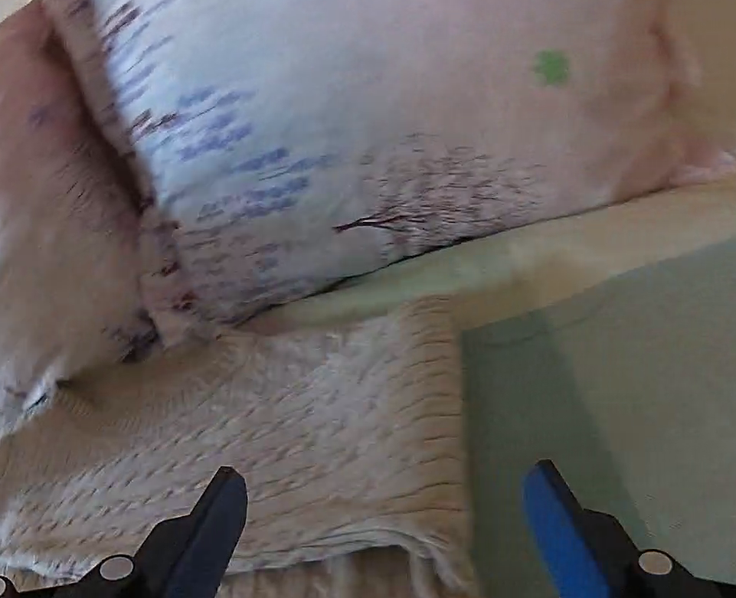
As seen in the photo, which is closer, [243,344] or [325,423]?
[325,423]

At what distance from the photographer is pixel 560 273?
25.5 centimetres

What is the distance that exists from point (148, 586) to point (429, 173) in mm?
266

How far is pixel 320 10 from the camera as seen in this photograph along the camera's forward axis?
0.785 feet

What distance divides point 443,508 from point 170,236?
0.288 meters

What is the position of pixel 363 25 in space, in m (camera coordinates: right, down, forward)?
(-0.004, -0.159, 0.241)

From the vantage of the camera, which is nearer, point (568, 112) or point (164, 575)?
point (164, 575)

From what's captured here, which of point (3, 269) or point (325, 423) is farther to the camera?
point (3, 269)

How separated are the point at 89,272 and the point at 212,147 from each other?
0.154 m

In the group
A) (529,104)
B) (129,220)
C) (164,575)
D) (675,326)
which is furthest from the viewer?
(129,220)

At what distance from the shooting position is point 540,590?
129 mm

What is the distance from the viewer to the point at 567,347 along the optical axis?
214 mm

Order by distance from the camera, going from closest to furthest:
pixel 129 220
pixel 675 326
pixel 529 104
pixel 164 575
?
1. pixel 164 575
2. pixel 675 326
3. pixel 529 104
4. pixel 129 220

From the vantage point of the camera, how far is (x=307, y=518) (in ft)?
0.591

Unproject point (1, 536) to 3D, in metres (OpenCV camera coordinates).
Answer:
(-0.295, 0.175, 0.252)

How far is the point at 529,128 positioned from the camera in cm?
26.4

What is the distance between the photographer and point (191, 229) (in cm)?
33.0

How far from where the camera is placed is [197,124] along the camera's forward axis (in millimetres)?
282

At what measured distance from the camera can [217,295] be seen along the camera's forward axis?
35.4 centimetres

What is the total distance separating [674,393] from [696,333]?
41 mm

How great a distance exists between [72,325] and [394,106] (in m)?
0.307

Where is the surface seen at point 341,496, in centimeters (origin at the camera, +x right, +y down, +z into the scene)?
(-1.1, 8.2, 18.5)

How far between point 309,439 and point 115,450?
0.169m
